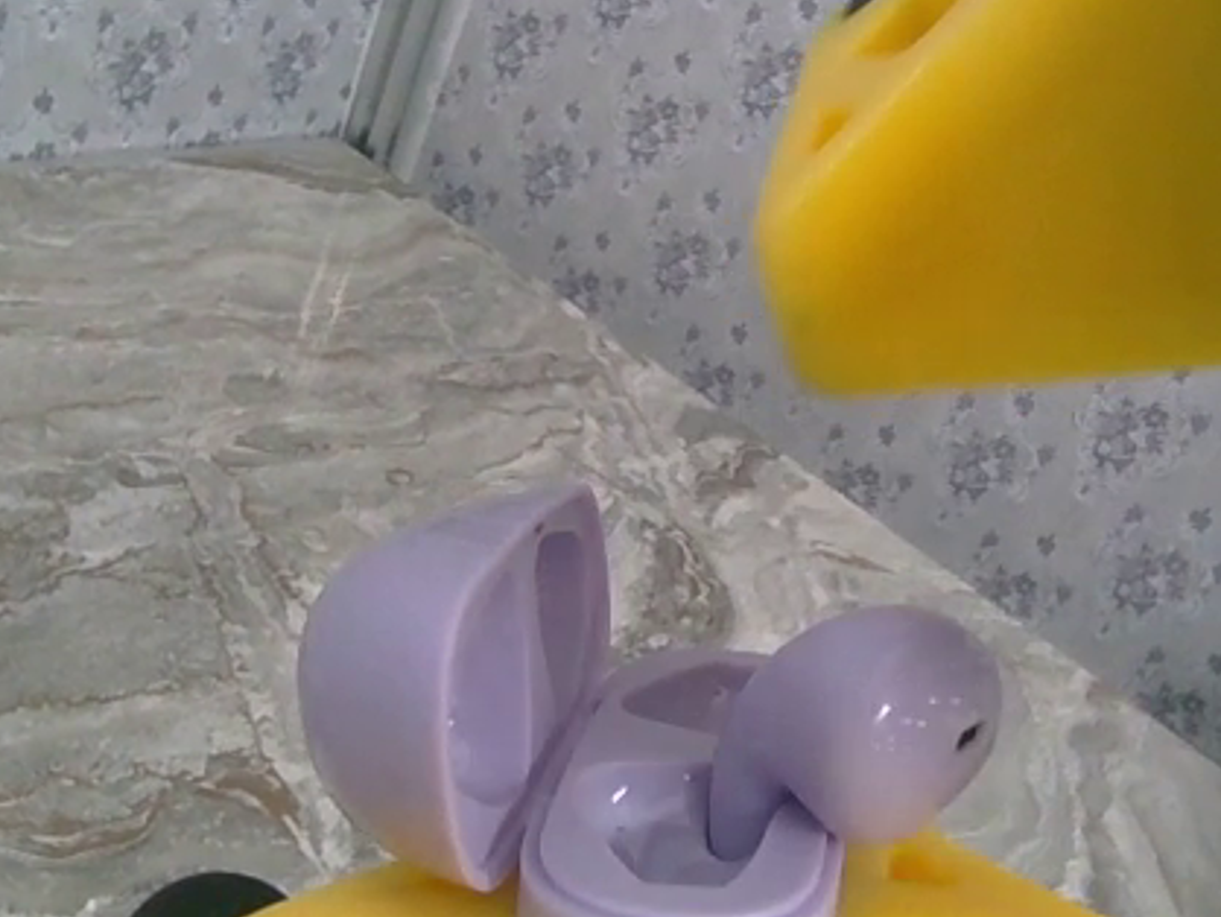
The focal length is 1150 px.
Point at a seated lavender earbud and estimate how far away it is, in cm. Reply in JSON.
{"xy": [866, 719], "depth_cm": 7.1}
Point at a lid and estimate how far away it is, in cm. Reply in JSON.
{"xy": [457, 641], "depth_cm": 6.9}
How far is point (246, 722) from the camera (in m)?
0.366
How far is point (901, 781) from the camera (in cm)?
7.2
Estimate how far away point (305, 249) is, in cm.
62.5
